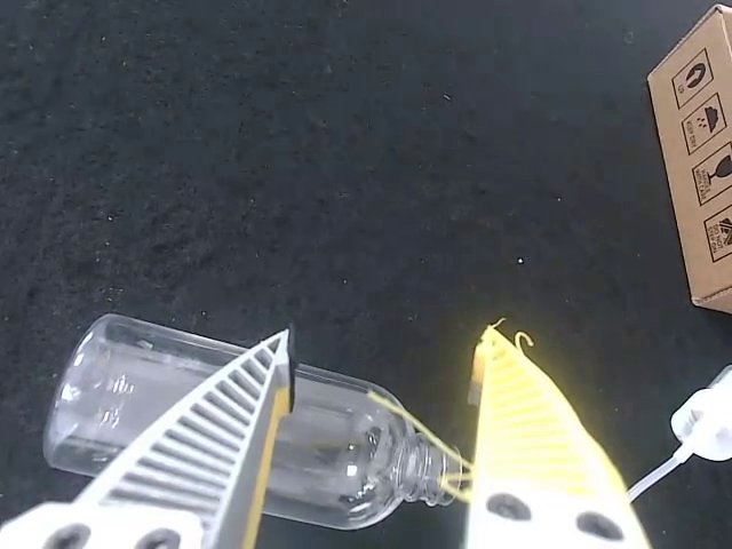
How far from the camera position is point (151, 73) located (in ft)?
0.752

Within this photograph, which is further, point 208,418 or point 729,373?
point 729,373

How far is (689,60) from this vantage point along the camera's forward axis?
10.93 inches

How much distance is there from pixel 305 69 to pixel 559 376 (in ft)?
0.591

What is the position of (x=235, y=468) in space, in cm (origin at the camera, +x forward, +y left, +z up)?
(8.8, 2.0, -3.4)

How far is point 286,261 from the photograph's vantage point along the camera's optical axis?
7.90 inches

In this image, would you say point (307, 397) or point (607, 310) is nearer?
point (307, 397)

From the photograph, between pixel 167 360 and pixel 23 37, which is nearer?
pixel 167 360

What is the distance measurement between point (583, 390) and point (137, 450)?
172mm

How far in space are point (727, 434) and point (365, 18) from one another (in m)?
0.256

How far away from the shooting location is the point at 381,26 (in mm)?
281

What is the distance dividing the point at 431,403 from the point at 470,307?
4.4cm

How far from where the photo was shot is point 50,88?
21.4 cm

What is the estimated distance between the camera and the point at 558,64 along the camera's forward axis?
30.1cm

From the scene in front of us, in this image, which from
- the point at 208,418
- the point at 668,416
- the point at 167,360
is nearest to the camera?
the point at 208,418

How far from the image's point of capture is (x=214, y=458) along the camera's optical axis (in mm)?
90

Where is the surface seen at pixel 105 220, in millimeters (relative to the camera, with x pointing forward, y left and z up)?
(192, 91, 18)

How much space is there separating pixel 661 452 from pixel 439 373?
0.091 metres

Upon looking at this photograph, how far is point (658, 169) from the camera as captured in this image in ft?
0.909

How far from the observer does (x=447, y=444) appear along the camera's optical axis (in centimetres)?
18.2

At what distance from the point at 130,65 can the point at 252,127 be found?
0.060m

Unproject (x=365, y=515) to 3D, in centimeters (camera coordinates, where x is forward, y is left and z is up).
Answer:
(15.8, -0.3, -7.5)

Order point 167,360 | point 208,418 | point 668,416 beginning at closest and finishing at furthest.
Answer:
point 208,418 → point 167,360 → point 668,416
